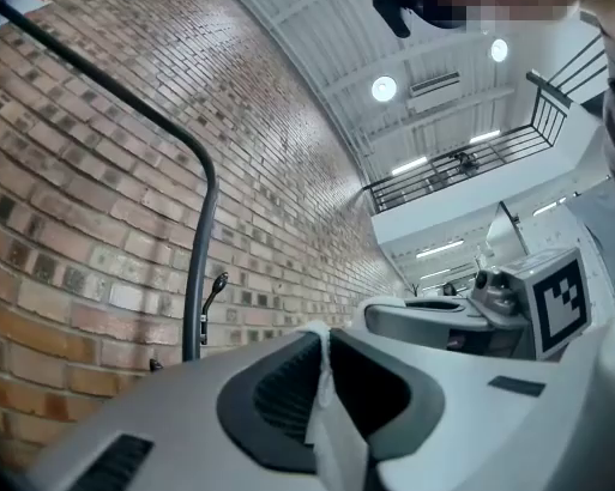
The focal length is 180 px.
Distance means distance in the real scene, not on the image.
distance the point at (x=456, y=101) to the point at (x=439, y=145): 1.59 m
the point at (x=439, y=145) rearward offset from the point at (x=223, y=290): 4.04 m
the point at (x=285, y=156) depth value: 1.11 m
camera-to-point at (x=421, y=90) distance: 3.12 m
